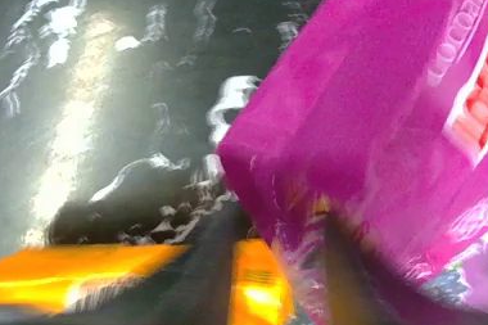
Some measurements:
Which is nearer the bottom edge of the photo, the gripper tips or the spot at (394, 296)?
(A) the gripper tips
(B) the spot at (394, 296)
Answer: B
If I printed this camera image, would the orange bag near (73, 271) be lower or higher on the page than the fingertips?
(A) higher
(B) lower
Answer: B
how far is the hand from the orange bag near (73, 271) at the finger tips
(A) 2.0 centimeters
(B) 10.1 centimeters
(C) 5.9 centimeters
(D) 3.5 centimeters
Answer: B
